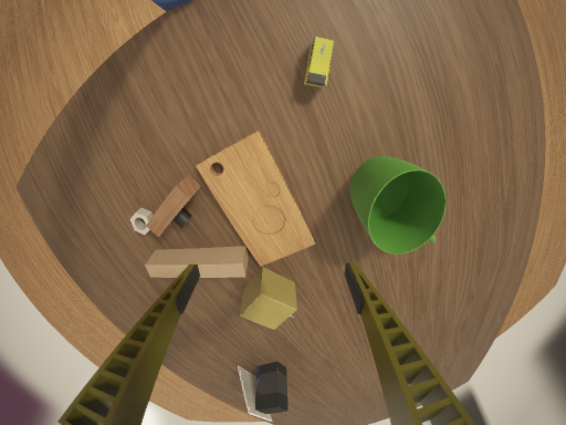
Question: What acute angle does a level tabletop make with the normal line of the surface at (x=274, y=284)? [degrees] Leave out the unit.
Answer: 0

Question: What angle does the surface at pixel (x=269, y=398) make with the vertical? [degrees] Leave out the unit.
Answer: 0

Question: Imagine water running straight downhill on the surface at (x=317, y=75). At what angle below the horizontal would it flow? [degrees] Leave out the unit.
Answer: 1

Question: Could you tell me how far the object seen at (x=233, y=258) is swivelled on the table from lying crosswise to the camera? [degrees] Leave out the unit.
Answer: 4

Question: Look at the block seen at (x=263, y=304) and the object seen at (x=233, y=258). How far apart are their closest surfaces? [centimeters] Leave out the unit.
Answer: 2.5

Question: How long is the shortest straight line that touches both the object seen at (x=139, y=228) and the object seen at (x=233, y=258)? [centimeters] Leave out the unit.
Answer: 3.6

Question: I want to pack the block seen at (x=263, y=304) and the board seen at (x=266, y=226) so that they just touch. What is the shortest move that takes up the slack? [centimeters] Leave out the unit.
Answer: 0.8

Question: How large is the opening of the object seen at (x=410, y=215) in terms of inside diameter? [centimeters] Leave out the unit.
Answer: 9.5

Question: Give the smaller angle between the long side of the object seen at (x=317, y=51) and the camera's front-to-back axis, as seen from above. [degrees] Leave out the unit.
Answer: 12

